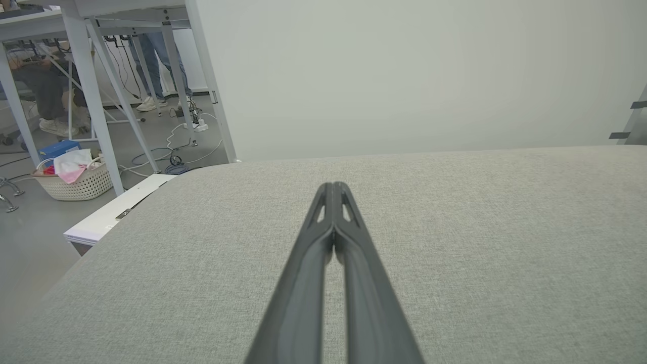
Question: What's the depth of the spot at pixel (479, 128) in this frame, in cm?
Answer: 69.6

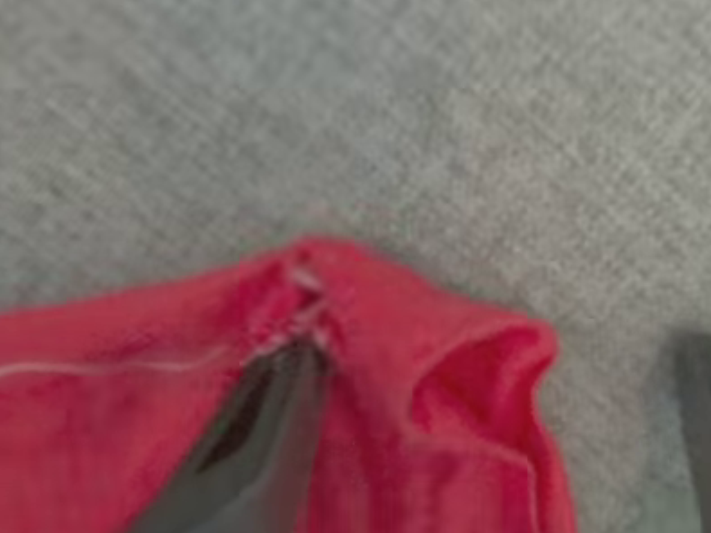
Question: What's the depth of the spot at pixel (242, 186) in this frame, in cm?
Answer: 9.7

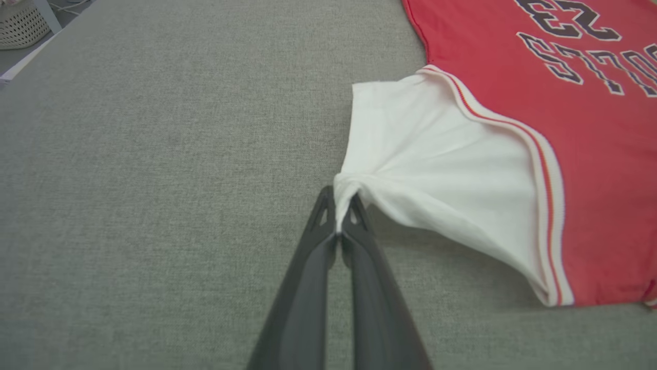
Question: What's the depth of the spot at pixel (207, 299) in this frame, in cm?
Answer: 11.9

